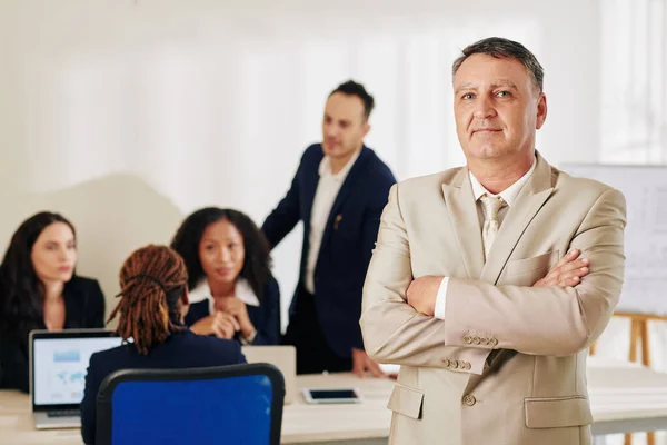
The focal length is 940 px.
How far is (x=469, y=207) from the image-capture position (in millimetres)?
2053

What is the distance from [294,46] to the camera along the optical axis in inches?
162

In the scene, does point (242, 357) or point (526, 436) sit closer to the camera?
point (526, 436)

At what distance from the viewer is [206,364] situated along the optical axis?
2566 millimetres

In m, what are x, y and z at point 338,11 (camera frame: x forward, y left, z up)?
(4.17, -0.02, 0.93)

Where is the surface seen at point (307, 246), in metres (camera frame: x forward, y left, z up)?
(4.07, 0.11, -0.10)

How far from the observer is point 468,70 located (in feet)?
6.79

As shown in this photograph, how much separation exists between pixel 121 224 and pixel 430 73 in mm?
1565

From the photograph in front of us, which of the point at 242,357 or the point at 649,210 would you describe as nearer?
the point at 242,357

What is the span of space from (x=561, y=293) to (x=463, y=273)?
212 millimetres

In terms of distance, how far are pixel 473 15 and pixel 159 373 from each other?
2.71 m

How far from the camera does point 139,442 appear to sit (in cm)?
237

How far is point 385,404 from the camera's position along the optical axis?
3.31 metres

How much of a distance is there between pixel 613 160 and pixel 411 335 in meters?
2.95

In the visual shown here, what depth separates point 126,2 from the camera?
383 centimetres

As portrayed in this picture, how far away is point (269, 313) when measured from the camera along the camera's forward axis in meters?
3.95

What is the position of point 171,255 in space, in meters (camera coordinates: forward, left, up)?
(2.66, 0.46, -0.09)

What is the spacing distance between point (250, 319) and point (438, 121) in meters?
1.29

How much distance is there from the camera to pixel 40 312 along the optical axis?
3.61 metres

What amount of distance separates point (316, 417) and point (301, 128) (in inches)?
57.4

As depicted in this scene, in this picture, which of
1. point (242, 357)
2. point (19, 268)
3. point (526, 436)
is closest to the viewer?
point (526, 436)

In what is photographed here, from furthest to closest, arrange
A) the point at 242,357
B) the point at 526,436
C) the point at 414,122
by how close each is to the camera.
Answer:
the point at 414,122 → the point at 242,357 → the point at 526,436

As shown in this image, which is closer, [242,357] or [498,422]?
[498,422]
